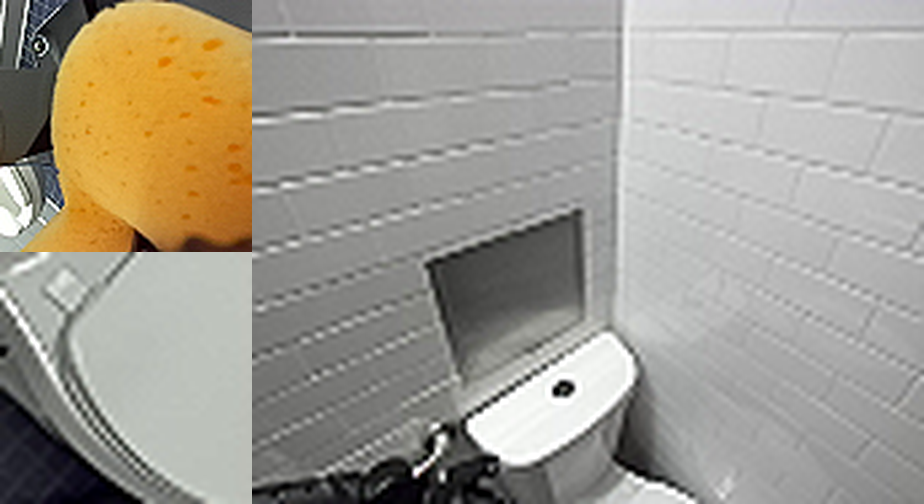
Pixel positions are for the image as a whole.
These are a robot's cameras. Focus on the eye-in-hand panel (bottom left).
Estimate the distance that separates the surface at (214, 348) and the lid seen at (219, 372). A rough figure will do.
0.03 m
What's the distance to the lid seen at (219, 372) from the camera position? A rough figure will do.
0.62 m
camera to the surface at (84, 354) distance pls
A rough figure will do.
0.56 m
Estimate how far the surface at (37, 325) lies from the surface at (184, 254) in the physical scene. A rough figure will do.
0.19 m
